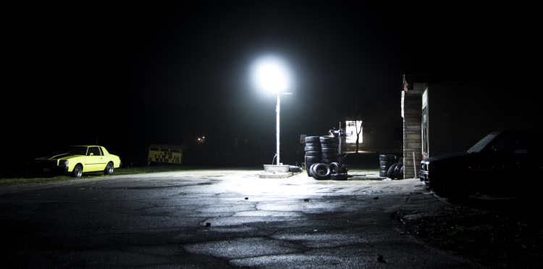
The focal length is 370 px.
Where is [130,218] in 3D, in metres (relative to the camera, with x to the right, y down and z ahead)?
(-2.67, 1.59, 7.06)

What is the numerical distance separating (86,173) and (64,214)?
46.2ft

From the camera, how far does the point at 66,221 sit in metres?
6.77

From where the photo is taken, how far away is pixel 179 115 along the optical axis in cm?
7100

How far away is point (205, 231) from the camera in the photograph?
6.00m

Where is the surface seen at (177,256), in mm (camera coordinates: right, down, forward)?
(-1183, 1535, 4703)

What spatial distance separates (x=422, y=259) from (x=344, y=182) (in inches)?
377

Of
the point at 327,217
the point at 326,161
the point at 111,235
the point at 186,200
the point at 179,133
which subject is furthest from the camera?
the point at 179,133

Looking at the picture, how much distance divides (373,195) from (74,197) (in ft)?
25.9

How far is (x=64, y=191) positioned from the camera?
11.2m

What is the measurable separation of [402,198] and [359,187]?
9.08 feet

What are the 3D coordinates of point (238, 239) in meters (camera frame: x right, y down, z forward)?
(-0.48, 1.54, 5.47)

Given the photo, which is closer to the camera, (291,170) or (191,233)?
(191,233)

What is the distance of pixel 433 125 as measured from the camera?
39.9 ft

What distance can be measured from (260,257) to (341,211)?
3412 mm

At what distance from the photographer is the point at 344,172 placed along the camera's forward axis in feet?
55.1

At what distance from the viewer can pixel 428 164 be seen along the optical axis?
8594 millimetres

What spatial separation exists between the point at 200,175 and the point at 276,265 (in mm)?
13580

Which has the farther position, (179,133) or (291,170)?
(179,133)

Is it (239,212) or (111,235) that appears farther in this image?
(239,212)

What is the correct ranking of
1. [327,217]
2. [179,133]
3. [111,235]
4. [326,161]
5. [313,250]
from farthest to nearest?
[179,133]
[326,161]
[327,217]
[111,235]
[313,250]

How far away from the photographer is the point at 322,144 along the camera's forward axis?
58.8ft

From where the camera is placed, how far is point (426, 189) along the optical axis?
33.8 ft
